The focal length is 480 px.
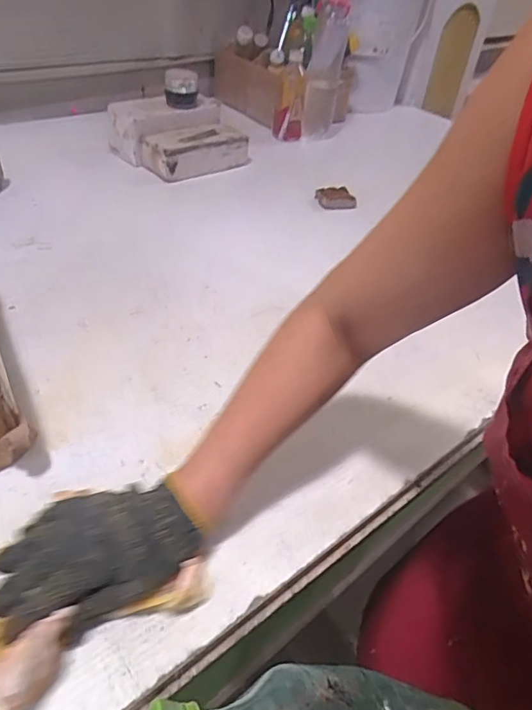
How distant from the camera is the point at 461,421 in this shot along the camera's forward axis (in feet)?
1.842

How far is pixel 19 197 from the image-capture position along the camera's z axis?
0.860 meters

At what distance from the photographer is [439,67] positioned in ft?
5.191

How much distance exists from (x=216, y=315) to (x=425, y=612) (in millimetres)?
453

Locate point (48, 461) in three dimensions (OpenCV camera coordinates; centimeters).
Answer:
(-21.0, 10.3, 45.3)

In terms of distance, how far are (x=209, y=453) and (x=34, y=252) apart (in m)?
0.507

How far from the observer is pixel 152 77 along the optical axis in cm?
131.4

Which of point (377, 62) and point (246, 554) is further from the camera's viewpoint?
point (377, 62)

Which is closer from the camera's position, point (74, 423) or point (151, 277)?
point (74, 423)

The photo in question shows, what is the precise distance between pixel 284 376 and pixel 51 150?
0.918 meters

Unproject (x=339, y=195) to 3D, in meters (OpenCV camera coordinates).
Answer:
(0.140, -0.303, 0.942)

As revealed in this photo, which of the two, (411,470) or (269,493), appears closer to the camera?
(269,493)

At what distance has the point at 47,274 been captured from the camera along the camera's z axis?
0.684 metres

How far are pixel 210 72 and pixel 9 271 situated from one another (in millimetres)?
1048

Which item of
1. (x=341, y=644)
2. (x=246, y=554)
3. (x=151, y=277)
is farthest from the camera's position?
(x=341, y=644)

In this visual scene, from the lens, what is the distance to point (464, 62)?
1.653 metres

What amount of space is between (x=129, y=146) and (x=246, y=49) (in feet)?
1.653

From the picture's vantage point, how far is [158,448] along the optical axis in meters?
0.478

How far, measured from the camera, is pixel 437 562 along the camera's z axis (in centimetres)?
58.8

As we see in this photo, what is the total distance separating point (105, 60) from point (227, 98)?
32.7cm

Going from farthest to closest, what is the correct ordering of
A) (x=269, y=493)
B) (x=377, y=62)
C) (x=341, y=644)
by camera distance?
(x=377, y=62) → (x=341, y=644) → (x=269, y=493)

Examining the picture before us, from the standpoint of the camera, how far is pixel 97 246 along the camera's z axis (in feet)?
2.463

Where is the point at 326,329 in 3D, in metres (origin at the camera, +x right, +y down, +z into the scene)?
(0.047, -0.019, 0.383)
